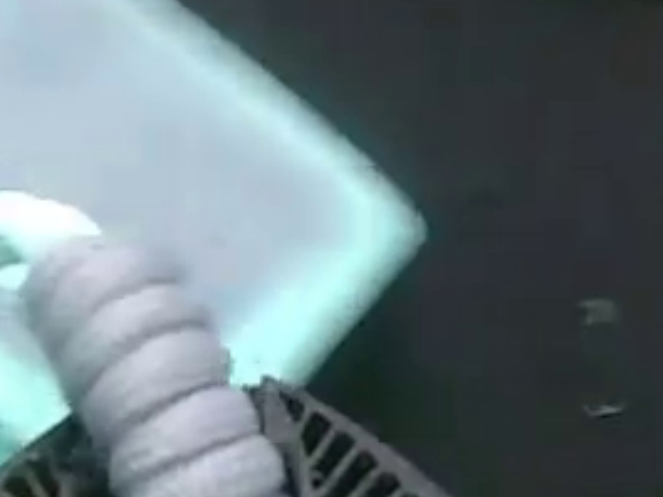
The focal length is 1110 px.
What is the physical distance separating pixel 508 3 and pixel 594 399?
164mm

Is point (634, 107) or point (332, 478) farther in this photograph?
point (634, 107)

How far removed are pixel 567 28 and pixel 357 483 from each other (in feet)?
1.07

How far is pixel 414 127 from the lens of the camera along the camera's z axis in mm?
358

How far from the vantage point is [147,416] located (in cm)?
11.2

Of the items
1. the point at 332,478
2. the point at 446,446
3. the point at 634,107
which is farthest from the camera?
the point at 634,107

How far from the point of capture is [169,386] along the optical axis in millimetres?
113

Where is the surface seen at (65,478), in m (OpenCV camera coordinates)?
(-0.027, 0.024, 0.114)

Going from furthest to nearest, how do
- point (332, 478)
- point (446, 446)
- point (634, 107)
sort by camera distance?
point (634, 107)
point (446, 446)
point (332, 478)

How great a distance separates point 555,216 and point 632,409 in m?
0.07

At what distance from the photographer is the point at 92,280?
0.12 m

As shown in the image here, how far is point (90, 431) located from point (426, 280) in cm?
21.3

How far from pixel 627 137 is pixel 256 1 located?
0.442 ft

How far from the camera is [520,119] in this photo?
375 mm

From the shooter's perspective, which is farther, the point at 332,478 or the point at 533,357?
the point at 533,357

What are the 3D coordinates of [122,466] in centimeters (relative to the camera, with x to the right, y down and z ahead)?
(-2.1, 2.2, 11.1)

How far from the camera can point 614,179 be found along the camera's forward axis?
37.1 centimetres

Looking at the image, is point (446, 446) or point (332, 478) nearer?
point (332, 478)

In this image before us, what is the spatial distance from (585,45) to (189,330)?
32.1 centimetres

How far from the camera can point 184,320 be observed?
11.9 centimetres

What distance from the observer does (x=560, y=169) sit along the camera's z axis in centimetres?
36.6

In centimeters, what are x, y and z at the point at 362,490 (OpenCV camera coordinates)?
(0.3, 2.4, 11.1)

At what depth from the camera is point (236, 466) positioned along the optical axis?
0.11m
